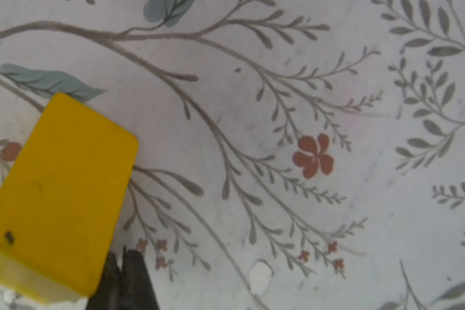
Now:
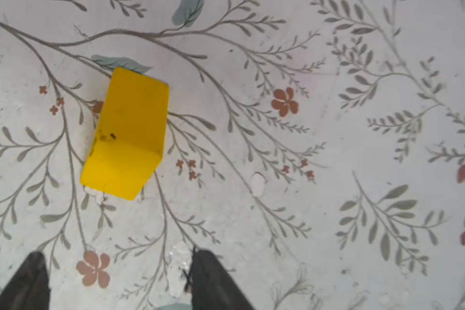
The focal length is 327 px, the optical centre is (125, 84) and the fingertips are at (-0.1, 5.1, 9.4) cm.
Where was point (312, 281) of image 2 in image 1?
out of view
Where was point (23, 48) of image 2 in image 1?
out of view
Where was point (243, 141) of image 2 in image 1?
[244, 213]
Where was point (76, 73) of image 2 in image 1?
out of view
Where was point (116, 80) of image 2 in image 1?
[49, 117]
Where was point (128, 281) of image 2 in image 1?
out of view
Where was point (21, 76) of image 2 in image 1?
out of view
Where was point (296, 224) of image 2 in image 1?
out of view
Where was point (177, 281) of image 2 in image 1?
out of view
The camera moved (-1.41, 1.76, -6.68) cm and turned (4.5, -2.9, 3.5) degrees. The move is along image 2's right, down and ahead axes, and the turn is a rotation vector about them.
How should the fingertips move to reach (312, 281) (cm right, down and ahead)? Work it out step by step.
Match in image 1: out of view, so can't triangulate
Depth ≈ 17.3 cm
Right of the camera ≈ 10.0 cm
Down from the camera ≈ 9.8 cm
Offset = (right, down, depth) - fingertips = (10.0, 9.8, 17.3) - (-0.1, 5.1, 9.4) = (10.1, 4.7, 7.9) cm
If I closed now, would that point be between the fingertips? no
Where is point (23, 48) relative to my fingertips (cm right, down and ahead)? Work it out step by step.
Match in image 1: out of view, so can't triangulate
Depth ≈ 16.0 cm
Right of the camera = (x - centre x) × depth / focal length = (23 - 125) × 16.0 / 327 = -5.0 cm
Down from the camera = (y - centre y) × depth / focal length = (48 - 84) × 16.0 / 327 = -1.8 cm
Offset = (right, down, depth) - fingertips = (-5.0, -1.8, 16.0) - (-0.1, 5.1, 9.4) = (-4.9, -6.9, 6.6) cm
If I closed now, would that point be between the fingertips? no
